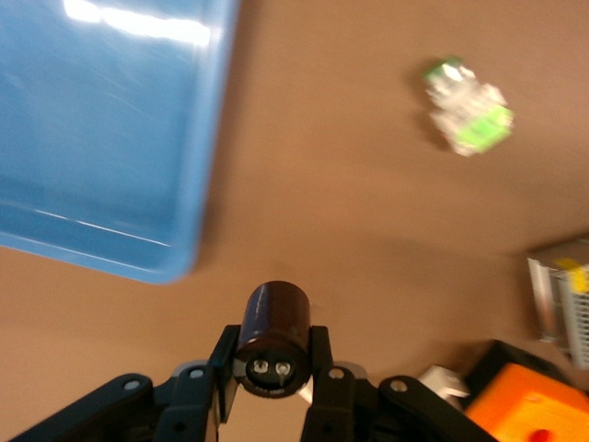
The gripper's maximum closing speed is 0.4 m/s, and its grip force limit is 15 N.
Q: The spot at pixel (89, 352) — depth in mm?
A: 366
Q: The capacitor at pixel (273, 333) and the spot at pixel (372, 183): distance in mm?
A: 188
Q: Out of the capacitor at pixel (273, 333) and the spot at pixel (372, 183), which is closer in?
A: capacitor at pixel (273, 333)
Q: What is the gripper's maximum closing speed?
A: The gripper's maximum closing speed is 0.4 m/s.
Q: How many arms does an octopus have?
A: An octopus has eight arms.
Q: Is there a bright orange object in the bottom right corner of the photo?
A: Yes, there is a bright orange object in the bottom right corner.
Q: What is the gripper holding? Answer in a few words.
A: A dark cylinder with two metal terminals
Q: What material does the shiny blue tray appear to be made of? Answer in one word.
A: Plastic
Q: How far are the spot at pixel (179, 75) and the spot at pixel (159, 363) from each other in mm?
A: 280
